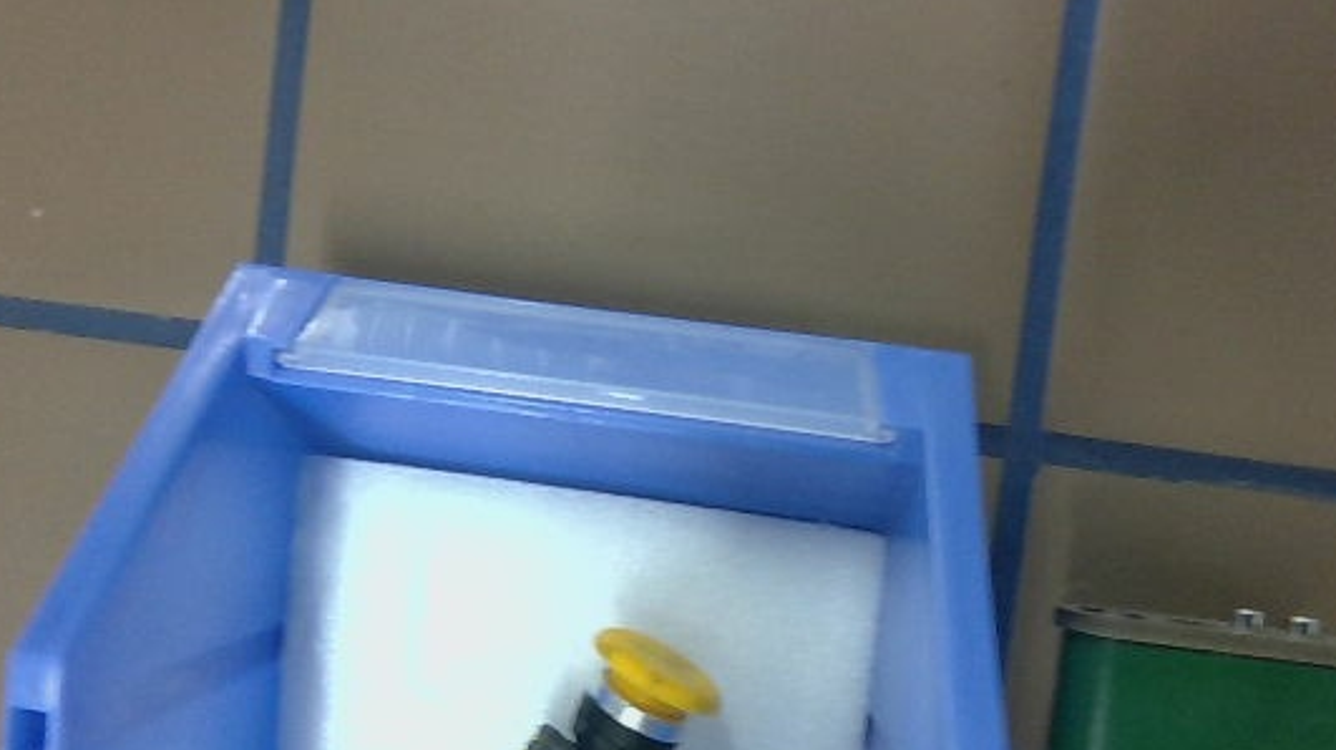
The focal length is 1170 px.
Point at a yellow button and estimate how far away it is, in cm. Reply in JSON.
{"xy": [652, 675], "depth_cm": 30.1}
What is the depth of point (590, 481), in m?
0.33
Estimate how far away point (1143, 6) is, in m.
0.35
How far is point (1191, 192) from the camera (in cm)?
34.9
